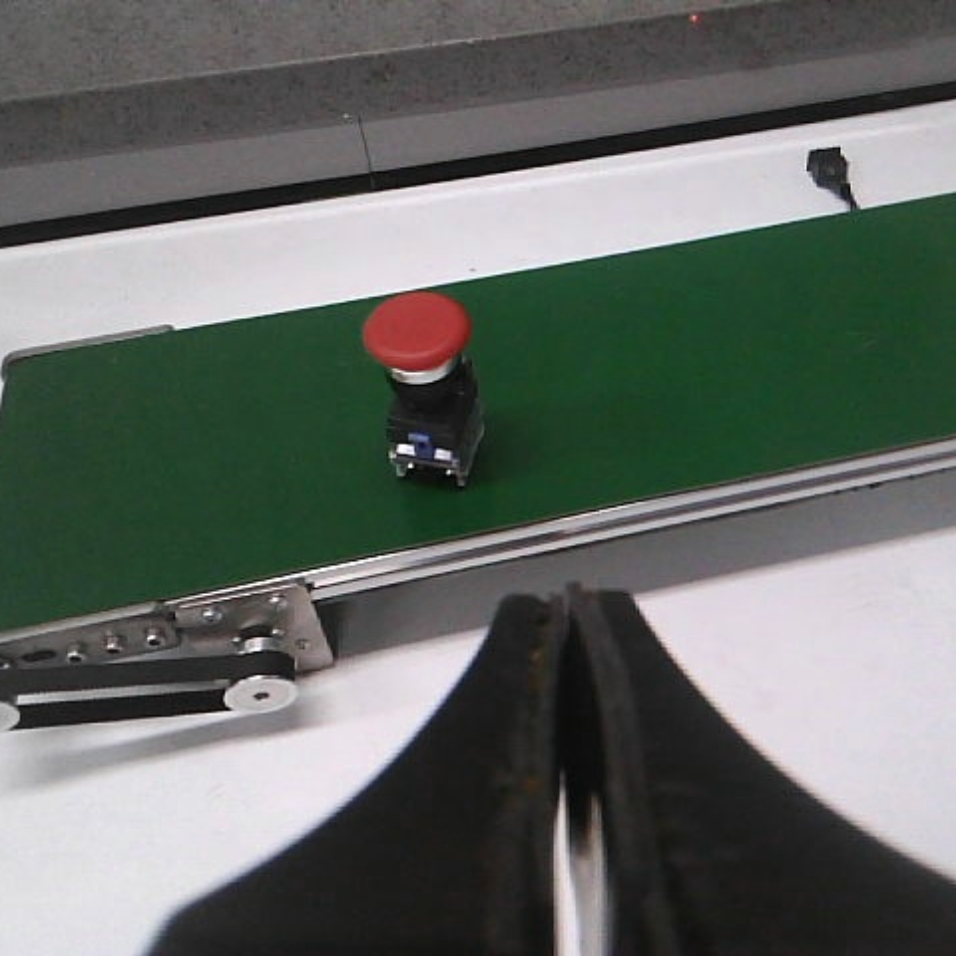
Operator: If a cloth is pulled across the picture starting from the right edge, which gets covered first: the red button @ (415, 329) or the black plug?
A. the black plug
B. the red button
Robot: A. the black plug
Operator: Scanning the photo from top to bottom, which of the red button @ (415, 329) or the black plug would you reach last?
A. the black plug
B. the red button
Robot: B. the red button
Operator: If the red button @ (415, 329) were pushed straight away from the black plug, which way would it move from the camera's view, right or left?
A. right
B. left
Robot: B. left
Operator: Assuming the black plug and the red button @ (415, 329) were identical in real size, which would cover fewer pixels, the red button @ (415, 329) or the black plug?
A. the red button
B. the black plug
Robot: B. the black plug
